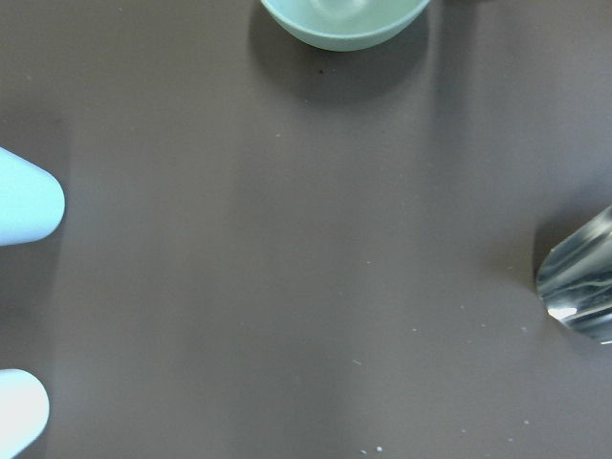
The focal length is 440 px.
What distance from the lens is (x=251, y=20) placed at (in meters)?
0.342

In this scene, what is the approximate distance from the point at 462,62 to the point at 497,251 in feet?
0.463

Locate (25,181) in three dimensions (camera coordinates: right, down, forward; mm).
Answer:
(-186, -31, 291)

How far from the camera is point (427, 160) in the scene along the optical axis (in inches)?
12.69

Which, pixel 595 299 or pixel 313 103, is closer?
pixel 595 299

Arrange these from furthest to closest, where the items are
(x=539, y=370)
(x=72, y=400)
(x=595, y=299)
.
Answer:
1. (x=72, y=400)
2. (x=539, y=370)
3. (x=595, y=299)

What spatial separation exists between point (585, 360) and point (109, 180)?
0.369 m

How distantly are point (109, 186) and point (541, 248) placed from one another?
32.2 cm

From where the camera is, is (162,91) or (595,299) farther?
(162,91)

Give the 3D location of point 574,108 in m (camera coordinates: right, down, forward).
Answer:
(0.192, -0.086, 0.317)

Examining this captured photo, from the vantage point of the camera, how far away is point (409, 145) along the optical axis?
1.063 ft

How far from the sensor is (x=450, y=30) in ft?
1.078

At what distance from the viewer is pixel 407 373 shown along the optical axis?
0.312 m

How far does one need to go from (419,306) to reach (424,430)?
0.086 metres

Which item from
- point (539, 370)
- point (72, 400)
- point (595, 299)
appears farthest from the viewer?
point (72, 400)

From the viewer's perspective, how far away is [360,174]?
32.5cm

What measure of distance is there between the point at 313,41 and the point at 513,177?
170 mm

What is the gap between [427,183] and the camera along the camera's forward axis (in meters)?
0.321

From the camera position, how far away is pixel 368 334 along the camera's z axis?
1.037 ft

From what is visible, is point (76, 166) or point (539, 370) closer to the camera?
point (539, 370)

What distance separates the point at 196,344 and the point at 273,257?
0.085 metres

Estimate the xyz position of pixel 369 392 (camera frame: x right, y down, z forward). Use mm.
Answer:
(44, 116, 313)

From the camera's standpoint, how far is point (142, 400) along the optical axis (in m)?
0.324
